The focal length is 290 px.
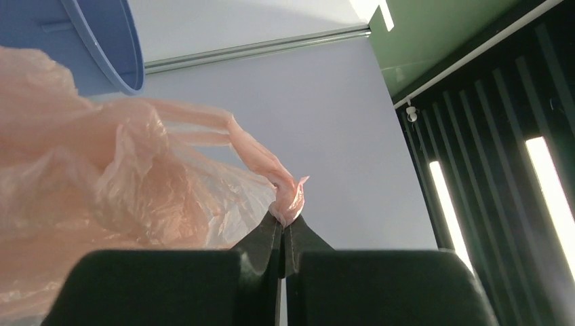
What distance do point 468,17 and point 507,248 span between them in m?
1.637

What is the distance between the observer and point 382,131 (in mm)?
956

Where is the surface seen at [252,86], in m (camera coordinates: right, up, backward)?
(-0.116, 0.253, -0.928)

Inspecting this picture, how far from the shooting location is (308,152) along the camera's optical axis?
2.985 feet

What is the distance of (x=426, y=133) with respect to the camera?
256.3 cm

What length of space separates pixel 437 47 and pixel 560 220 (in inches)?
53.00

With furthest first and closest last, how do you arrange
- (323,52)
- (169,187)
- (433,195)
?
(433,195) → (323,52) → (169,187)

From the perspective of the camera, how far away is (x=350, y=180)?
2.993 ft

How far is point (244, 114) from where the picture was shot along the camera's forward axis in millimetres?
908

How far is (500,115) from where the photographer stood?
1.964 meters

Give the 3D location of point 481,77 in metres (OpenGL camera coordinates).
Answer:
(1.345, 0.617, -2.019)

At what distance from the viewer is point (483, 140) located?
2098mm

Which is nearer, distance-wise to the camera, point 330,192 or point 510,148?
point 330,192

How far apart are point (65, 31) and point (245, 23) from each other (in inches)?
24.98

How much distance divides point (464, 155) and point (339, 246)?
1.868 m

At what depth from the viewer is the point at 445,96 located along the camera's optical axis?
7.566 feet

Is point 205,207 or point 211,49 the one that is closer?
point 205,207
